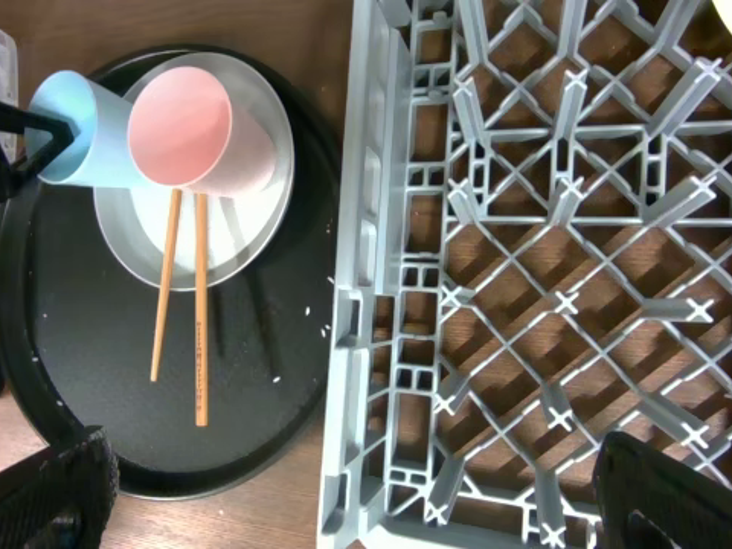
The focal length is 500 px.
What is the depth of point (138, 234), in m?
0.42
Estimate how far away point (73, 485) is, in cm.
8.2
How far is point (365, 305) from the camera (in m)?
0.27
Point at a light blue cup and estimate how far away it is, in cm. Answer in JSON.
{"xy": [93, 165], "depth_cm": 33.6}
